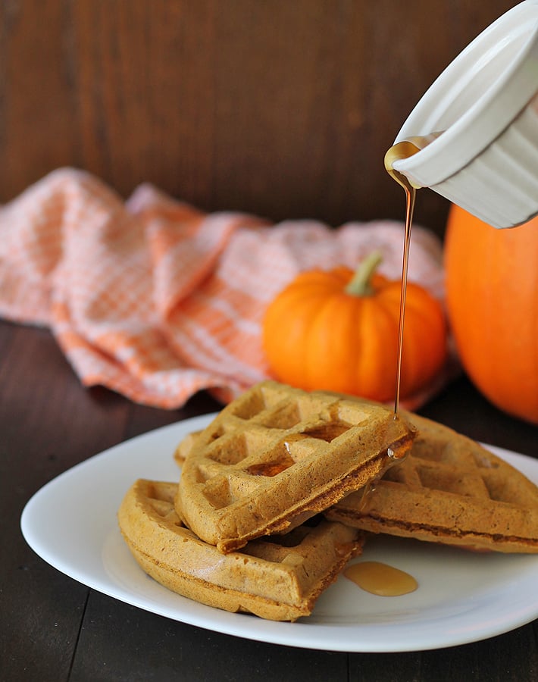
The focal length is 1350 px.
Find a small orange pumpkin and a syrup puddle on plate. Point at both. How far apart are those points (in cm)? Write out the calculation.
Small orange pumpkin: pixel (354, 333), depth ≈ 68.0 cm
Syrup puddle on plate: pixel (381, 579), depth ≈ 52.0 cm
Difference in the image plane ≈ 9.6 cm
Depth difference = 68.0 − 52.0 = 16.0 cm
Straight-line distance = √(difference in the image plane² + depth difference²) = √(9.6² + 16.0²) = 18.7 cm
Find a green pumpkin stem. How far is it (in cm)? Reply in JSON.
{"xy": [364, 276], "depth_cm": 70.0}
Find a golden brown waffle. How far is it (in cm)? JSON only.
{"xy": [234, 575], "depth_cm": 47.3}
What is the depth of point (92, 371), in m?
0.716
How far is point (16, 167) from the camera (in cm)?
91.0
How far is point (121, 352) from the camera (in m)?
0.730
